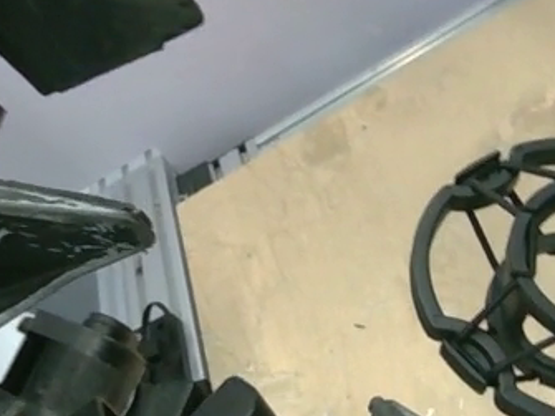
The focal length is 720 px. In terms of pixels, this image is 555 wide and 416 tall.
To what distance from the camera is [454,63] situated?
0.559m

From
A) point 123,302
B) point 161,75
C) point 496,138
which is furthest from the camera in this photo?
point 161,75

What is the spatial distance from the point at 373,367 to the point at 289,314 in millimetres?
78

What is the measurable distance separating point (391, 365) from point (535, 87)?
8.45 inches

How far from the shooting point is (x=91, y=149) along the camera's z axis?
71.0 cm

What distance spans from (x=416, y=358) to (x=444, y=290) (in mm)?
48

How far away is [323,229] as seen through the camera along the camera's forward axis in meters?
0.537

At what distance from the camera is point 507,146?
0.500 metres

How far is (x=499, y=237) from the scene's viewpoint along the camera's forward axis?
1.538 ft

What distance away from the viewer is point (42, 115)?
0.669 m

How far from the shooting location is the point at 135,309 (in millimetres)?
572

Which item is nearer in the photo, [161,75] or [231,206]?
[231,206]

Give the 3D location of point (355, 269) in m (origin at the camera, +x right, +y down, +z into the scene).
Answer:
(0.052, 0.043, 0.508)

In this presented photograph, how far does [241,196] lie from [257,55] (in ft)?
0.546

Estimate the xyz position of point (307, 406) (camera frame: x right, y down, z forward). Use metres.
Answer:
(0.019, 0.131, 0.470)

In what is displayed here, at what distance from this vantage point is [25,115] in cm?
67.5

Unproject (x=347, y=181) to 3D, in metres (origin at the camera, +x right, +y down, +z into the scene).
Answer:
(0.050, -0.019, 0.550)

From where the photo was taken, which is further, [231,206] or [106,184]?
[106,184]

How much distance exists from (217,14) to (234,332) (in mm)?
290

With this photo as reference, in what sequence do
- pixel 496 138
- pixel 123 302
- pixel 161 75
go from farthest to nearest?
pixel 161 75 → pixel 123 302 → pixel 496 138

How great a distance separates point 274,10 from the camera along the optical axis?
0.661 m

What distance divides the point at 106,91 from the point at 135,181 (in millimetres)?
89

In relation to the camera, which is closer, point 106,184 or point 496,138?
point 496,138
